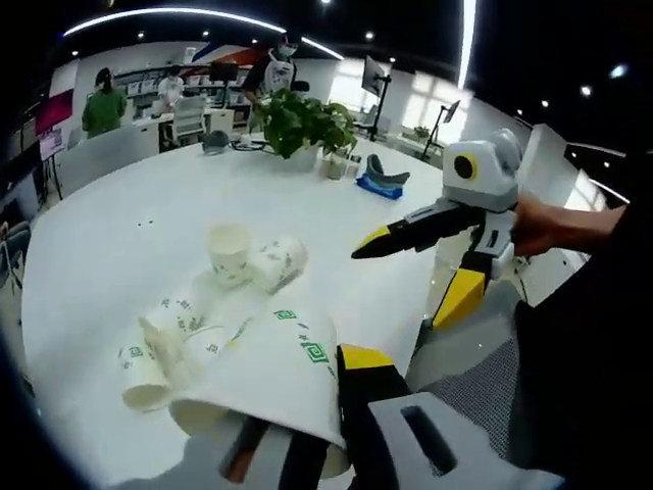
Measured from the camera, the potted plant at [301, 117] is 0.63 m away.
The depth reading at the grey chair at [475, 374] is 0.19 m.
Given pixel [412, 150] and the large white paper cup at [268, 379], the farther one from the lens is pixel [412, 150].
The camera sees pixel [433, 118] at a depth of 4.20 m.
